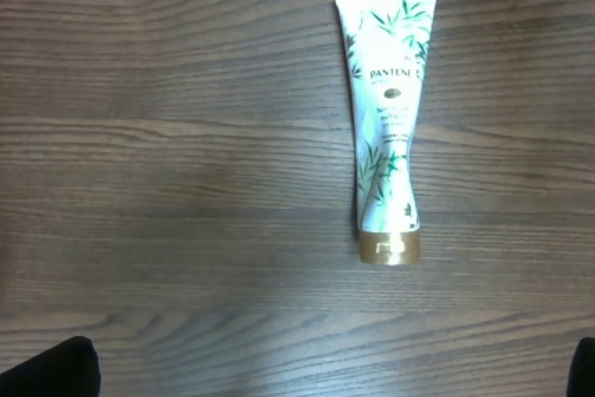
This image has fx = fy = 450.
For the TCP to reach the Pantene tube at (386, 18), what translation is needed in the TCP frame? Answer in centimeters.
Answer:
Getting the fingertips onto the Pantene tube requires moving 4.8 centimetres to the right, 4.9 centimetres up and 30.1 centimetres forward.
